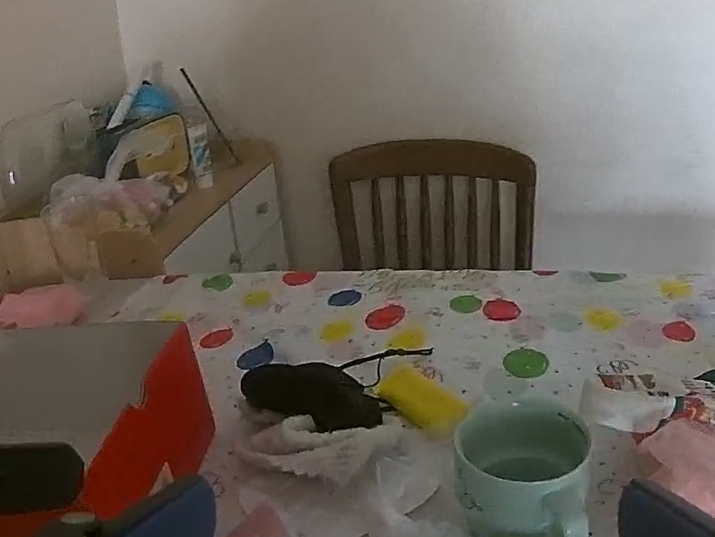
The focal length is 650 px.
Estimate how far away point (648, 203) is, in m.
1.383
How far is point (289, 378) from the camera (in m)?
0.499
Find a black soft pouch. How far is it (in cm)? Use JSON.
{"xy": [310, 396], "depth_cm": 48.6}
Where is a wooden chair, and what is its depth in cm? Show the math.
Location: (433, 206)
Endpoints: (332, 205), (535, 205)
Size in pixels = 535 − 332 = 203 px
Real size ≈ 43.9 cm
Depth = focal length × real size / size in pixels = 650 × 43.9 / 203 = 140.6 cm
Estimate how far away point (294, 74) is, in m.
1.306
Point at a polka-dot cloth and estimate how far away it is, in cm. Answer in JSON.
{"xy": [609, 314], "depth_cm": 66.9}
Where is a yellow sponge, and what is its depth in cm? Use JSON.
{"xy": [423, 399], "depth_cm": 53.1}
